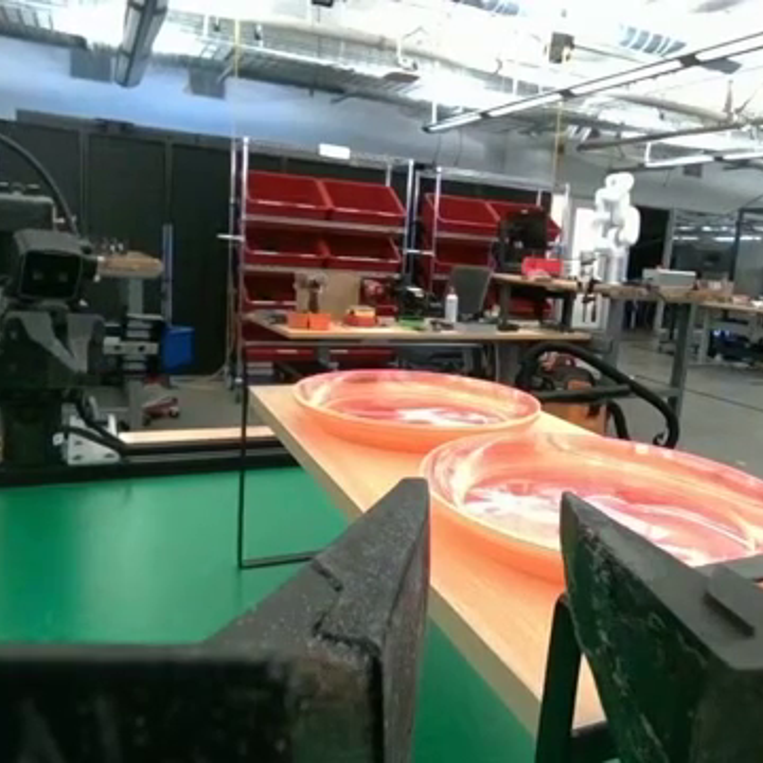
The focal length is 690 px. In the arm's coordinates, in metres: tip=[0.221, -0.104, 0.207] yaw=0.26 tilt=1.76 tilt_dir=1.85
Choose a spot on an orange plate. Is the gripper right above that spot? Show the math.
Orange plate: at (384, 401)
Where the gripper would land: below the image
Gap right in the image ~ -0.033 m
Gap up in the image ~ 0.370 m
Image right, in the arm's axes = (cos(yaw), sin(yaw)) = (cos(0.26), sin(0.26)) = (0.966, 0.257)
Image up, in the arm's axes = (-sin(yaw), cos(yaw)) = (-0.257, 0.966)
Move = gap right * image right + gap up * image up = -0.033 * (0.966, 0.257) + 0.370 * (-0.257, 0.966) = (-0.127, 0.349) m
Target = tip + move = (0.221, -0.104) + (-0.127, 0.349) = (0.094, 0.245) m
Distance to move = sqrt((-0.127)**2 + 0.349**2) = 0.371 m
Lined up (within 0.02 m)? 0.371 >= 0.02, so no
